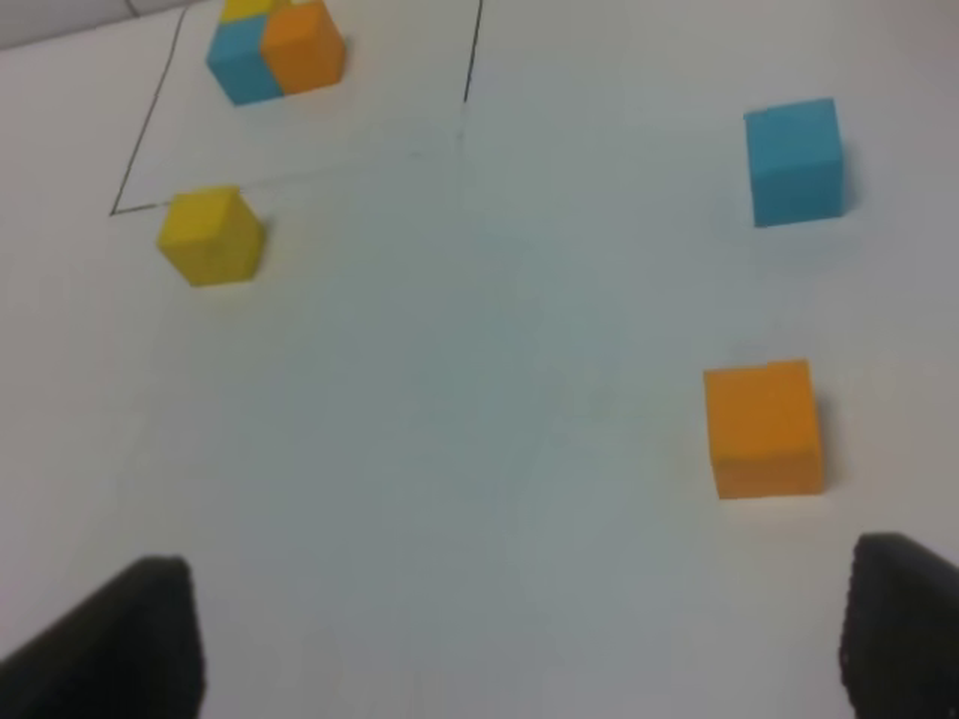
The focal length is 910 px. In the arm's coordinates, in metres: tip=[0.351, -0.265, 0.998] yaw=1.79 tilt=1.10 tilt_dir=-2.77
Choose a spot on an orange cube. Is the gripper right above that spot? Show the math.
Orange cube: pixel (760, 408)
Going straight down, the gripper lands: below the image
Offset right in the image ≈ 0.060 m
Offset up in the image ≈ 0.154 m
Image right, in the arm's axes = (cos(yaw), sin(yaw)) = (cos(1.79), sin(1.79)) = (-0.217, 0.976)
Image up, in the arm's axes = (-sin(yaw), cos(yaw)) = (-0.976, -0.217)
Move = offset right * image right + offset up * image up = 0.060 * (-0.217, 0.976) + 0.154 * (-0.976, -0.217) = (-0.163, 0.025) m
New position = tip + move = (0.351, -0.265) + (-0.163, 0.025) = (0.188, -0.240) m
Length of the move = sqrt((-0.163)^2 + 0.025^2) = 0.165 m
Lined up (within 0.02 m)? 0.165 >= 0.02, so no
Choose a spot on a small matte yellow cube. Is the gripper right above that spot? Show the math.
Small matte yellow cube: pixel (212, 235)
Going straight down, the gripper lands: below the image
Offset right in the image ≈ -0.199 m
Offset up in the image ≈ 0.318 m
Image right, in the arm's axes = (cos(yaw), sin(yaw)) = (cos(1.79), sin(1.79)) = (-0.217, 0.976)
Image up, in the arm's axes = (-sin(yaw), cos(yaw)) = (-0.976, -0.217)
Move = offset right * image right + offset up * image up = -0.199 * (-0.217, 0.976) + 0.318 * (-0.976, -0.217) = (-0.267, -0.263) m
New position = tip + move = (0.351, -0.265) + (-0.267, -0.263) = (0.084, -0.528) m
Length of the move = sqrt((-0.267)^2 + (-0.263)^2) = 0.375 m
Lined up (within 0.02 m)? 0.375 >= 0.02, so no
